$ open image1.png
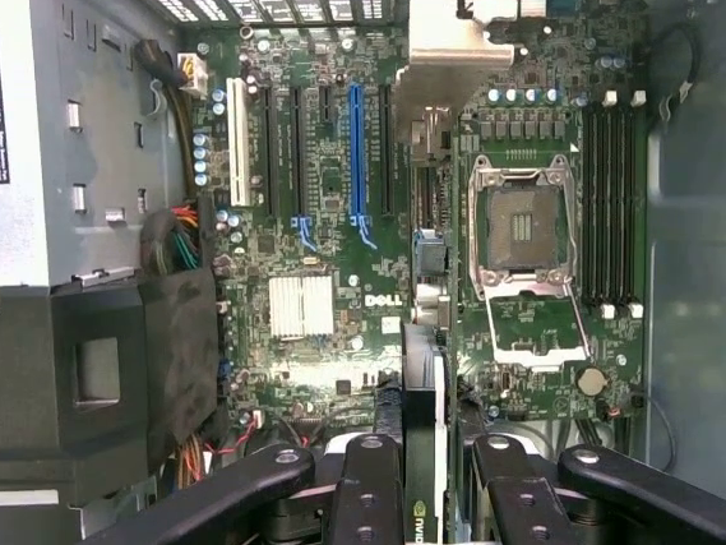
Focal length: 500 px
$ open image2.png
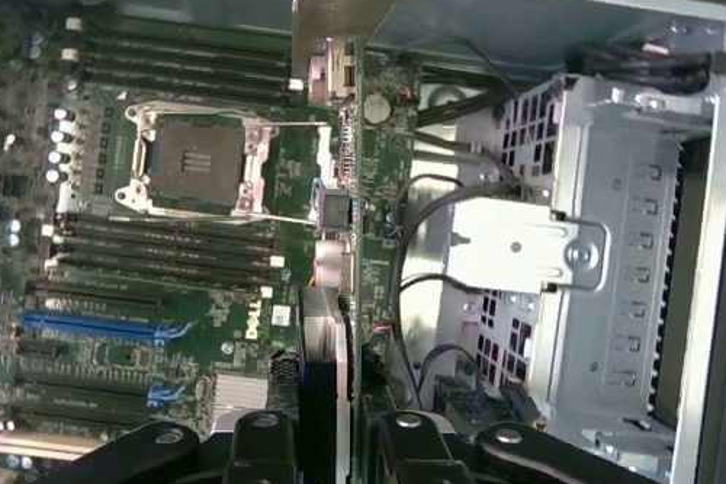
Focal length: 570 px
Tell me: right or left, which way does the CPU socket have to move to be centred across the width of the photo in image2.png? right
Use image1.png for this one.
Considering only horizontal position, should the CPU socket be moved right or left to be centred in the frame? left
